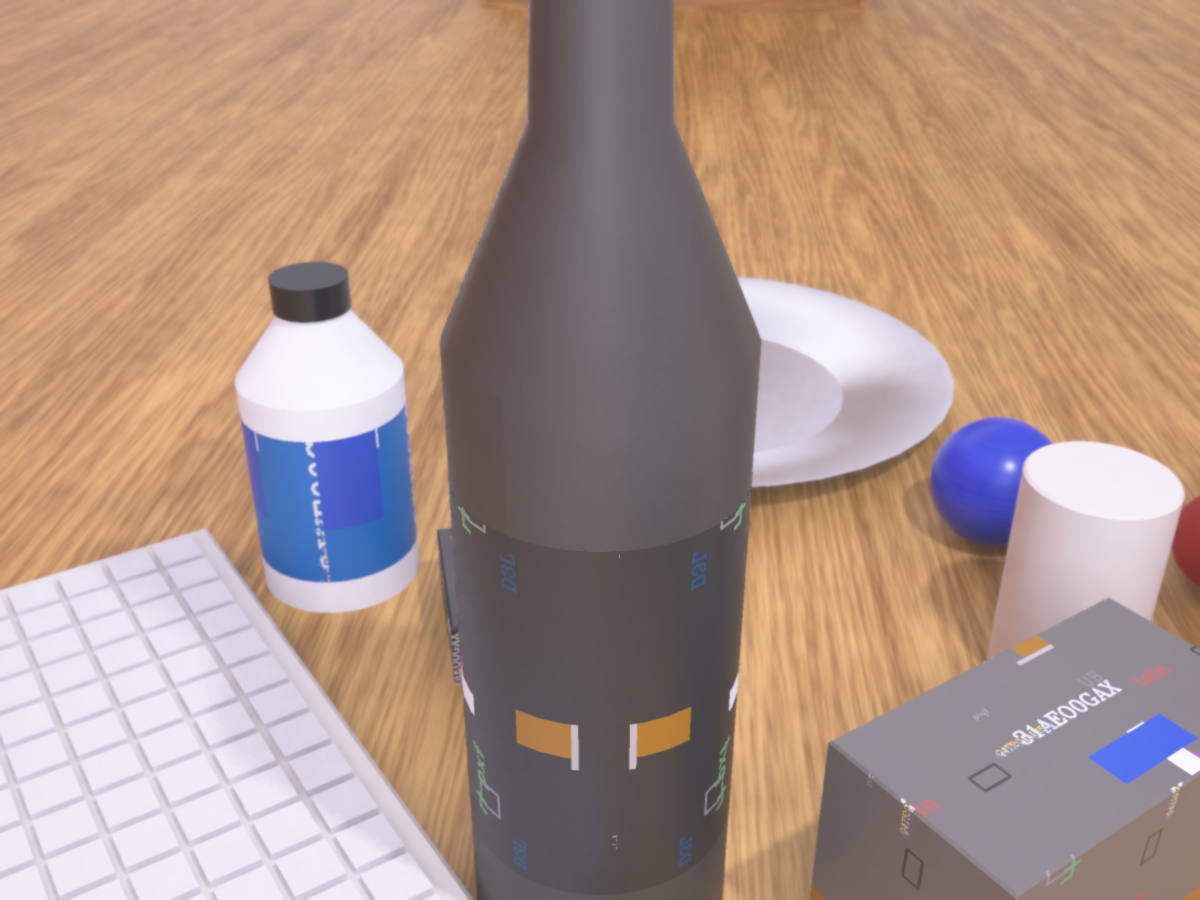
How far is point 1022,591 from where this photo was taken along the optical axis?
44.7cm

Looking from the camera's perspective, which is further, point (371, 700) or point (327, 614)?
point (327, 614)

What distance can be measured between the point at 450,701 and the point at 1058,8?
1601 millimetres

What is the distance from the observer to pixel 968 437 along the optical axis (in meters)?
0.53

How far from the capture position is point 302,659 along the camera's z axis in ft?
1.59

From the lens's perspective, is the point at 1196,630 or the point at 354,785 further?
the point at 1196,630

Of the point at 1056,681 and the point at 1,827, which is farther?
the point at 1,827

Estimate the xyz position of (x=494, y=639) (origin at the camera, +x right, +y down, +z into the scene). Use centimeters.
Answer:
(-2.6, 4.6, 30.5)

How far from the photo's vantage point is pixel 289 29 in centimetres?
159.0

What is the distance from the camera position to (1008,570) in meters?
0.46

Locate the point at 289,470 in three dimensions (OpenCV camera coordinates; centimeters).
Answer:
(-11.9, 0.8, 47.9)

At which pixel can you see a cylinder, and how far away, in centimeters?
[1084, 537], 42.1 centimeters

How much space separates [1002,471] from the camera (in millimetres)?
520

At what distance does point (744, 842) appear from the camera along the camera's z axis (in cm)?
40.3

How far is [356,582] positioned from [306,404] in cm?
8.2

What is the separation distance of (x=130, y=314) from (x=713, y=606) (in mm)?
590

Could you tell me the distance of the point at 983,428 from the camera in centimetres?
53.4

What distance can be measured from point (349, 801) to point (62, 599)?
6.87 inches
